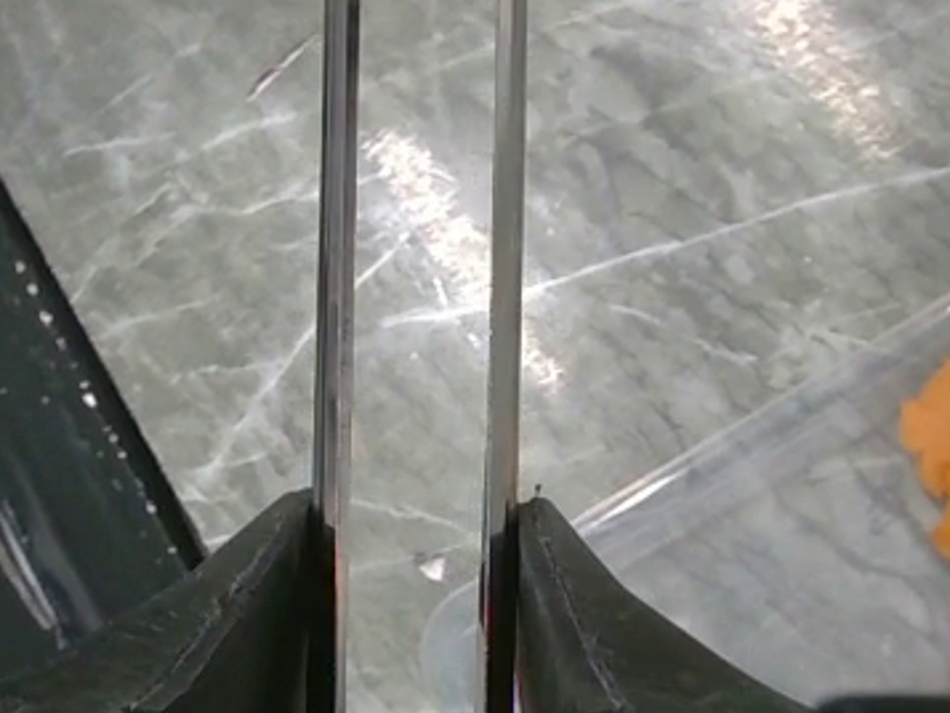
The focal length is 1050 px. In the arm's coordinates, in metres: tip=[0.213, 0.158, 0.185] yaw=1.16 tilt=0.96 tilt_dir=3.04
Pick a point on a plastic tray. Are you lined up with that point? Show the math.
Plastic tray: at (778, 541)
Where the gripper would land if lowered straight down: (676, 460)
Gap right in the picture ~ 0.028 m
Gap up in the picture ~ -0.023 m
Picture right, in the arm's axes = (cos(yaw), sin(yaw)) = (cos(1.16), sin(1.16)) = (0.399, 0.917)
Picture up, in the arm's axes = (-sin(yaw), cos(yaw)) = (-0.917, 0.399)
Move = gap right * picture right + gap up * picture up = 0.028 * (0.399, 0.917) + (-0.023) * (-0.917, 0.399) = (0.032, 0.016) m
New position = tip + move = (0.213, 0.158) + (0.032, 0.016) = (0.245, 0.174) m
Length of the move = sqrt(0.032**2 + 0.016**2) = 0.036 m
Lined up (within 0.02 m)? 0.036 >= 0.02, so no
